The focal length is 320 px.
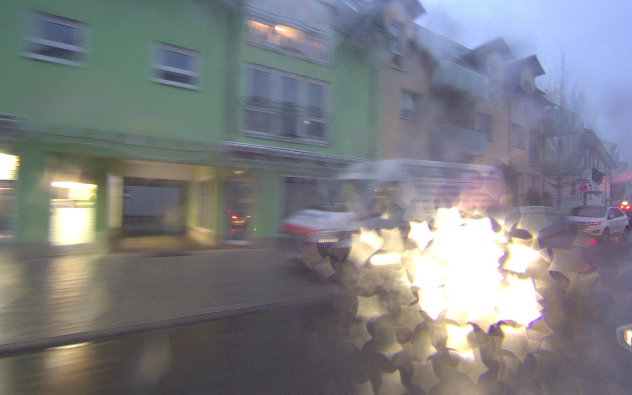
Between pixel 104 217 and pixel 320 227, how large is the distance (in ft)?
22.0

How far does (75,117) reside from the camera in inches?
309

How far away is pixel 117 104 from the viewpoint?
27.2ft

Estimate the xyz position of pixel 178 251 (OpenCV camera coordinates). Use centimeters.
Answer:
(-381, 134, 880)

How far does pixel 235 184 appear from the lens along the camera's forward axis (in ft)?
34.9

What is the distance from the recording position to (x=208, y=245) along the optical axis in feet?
33.4

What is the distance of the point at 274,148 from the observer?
1010 cm

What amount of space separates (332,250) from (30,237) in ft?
23.0

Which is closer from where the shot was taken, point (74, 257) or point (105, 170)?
point (74, 257)

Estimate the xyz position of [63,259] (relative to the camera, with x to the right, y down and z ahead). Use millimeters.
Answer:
(-6053, 1365, 7695)

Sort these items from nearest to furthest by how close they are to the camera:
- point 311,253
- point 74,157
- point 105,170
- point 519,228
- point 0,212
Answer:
point 519,228 → point 311,253 → point 0,212 → point 74,157 → point 105,170

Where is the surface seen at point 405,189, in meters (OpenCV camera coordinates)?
(1.92, -0.21, 7.17)

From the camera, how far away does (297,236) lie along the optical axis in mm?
6556

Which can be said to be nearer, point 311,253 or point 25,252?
point 311,253

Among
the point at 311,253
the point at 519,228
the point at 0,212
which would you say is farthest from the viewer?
the point at 0,212

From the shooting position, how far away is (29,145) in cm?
742

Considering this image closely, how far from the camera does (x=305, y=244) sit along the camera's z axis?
6.32m

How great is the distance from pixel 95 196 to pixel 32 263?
221cm

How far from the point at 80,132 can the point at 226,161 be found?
3533 mm

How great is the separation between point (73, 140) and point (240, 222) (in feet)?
15.7

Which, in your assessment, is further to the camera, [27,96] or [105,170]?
[105,170]

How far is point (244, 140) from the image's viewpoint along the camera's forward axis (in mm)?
9780

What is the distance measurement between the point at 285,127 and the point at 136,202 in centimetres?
2067
